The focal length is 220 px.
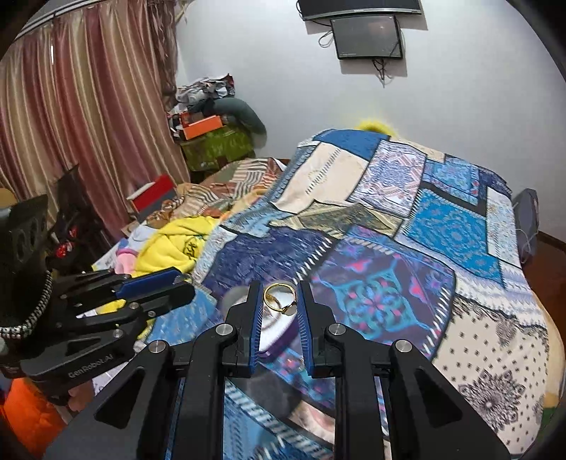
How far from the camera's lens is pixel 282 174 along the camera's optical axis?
0.639 m

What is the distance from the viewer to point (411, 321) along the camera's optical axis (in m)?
0.209

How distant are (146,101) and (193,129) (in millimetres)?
615

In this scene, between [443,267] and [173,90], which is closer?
[443,267]

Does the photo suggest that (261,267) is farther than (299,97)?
No

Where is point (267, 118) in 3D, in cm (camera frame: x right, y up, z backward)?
(-7.0, 91.9, -157.0)

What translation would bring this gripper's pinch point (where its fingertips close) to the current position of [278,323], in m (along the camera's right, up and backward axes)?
(0.002, -0.065, -0.104)

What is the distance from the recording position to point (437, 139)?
3.159ft

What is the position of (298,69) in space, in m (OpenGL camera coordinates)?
(0.150, 1.116, -1.173)

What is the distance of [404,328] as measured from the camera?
0.209m

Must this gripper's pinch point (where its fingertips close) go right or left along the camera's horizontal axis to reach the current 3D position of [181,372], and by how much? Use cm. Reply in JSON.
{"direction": "left", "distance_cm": 3.6}

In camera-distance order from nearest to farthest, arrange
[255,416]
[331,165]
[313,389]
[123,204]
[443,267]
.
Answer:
[255,416] < [313,389] < [443,267] < [331,165] < [123,204]

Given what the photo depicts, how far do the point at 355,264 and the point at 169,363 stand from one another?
0.906ft

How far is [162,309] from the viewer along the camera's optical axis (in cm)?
12.5

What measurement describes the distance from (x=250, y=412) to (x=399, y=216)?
475 millimetres

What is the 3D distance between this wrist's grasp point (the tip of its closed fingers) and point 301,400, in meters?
0.149

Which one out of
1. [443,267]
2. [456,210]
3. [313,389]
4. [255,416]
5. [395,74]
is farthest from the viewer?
[395,74]

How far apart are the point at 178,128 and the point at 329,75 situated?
120.2 cm

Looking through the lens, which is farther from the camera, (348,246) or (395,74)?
(395,74)

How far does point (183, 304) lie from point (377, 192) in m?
0.527

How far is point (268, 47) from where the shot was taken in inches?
44.88

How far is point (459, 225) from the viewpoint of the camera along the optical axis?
0.398 metres

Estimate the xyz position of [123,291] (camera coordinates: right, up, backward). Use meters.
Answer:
(-0.118, -0.044, -0.135)

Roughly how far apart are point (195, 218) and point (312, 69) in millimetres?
1264

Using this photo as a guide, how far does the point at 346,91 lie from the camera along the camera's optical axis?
1.117 meters

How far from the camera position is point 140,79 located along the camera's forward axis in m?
1.213

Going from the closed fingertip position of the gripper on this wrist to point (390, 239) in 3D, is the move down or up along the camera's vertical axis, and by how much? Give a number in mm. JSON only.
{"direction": "up", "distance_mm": 28}
